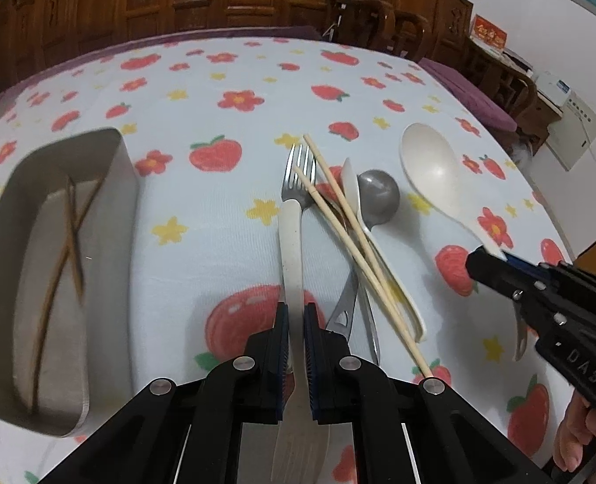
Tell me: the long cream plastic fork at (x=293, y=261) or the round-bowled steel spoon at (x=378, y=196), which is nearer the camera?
long cream plastic fork
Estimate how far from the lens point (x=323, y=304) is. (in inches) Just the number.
7
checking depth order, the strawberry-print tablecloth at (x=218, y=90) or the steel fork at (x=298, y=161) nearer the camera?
steel fork
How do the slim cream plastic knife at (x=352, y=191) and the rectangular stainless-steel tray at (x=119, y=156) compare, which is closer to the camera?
rectangular stainless-steel tray
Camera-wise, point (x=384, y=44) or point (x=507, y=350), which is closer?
point (x=507, y=350)
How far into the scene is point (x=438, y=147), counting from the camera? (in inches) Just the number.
6
